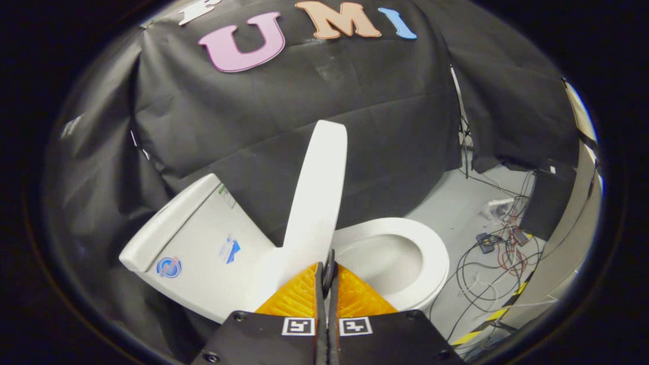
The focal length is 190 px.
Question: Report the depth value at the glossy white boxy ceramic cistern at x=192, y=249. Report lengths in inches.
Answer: 10.5

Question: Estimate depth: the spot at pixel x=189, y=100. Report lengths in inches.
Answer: 19.3

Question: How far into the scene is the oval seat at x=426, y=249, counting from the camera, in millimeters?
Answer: 342

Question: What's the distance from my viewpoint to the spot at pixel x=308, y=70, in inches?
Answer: 23.1

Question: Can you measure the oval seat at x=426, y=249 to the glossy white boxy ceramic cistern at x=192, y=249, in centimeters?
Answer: 47.4

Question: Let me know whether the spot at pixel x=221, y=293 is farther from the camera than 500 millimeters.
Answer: no

